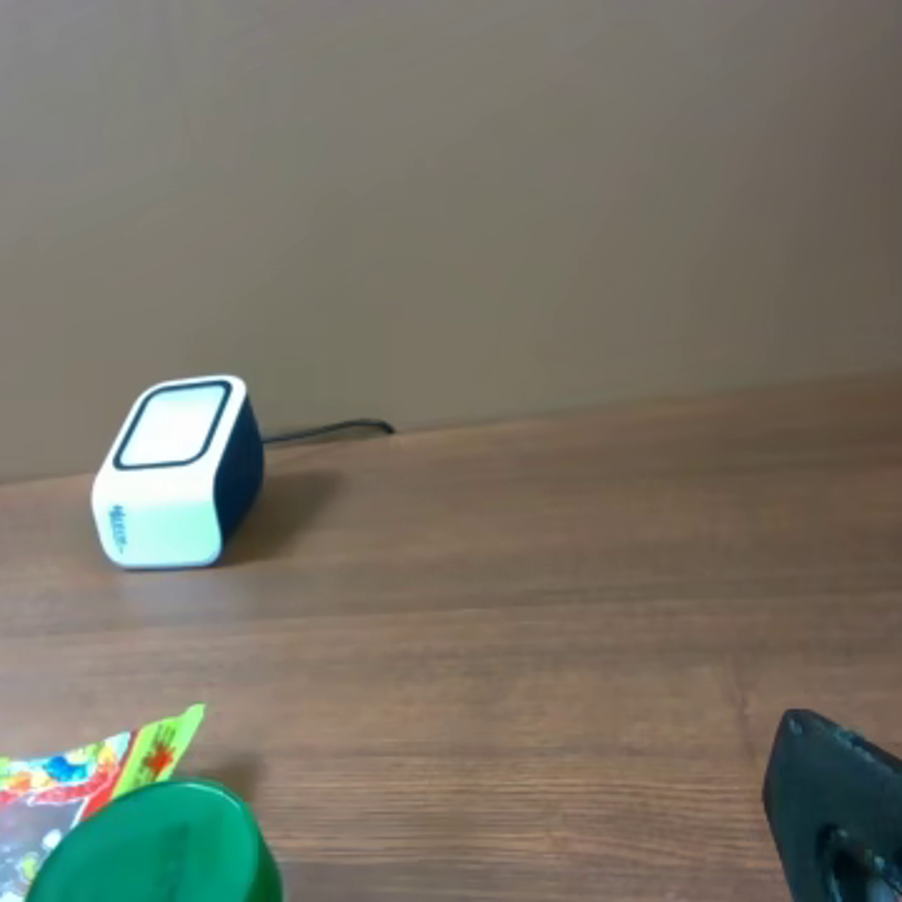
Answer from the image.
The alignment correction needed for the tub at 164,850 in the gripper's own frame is six centimetres left and twelve centimetres down.
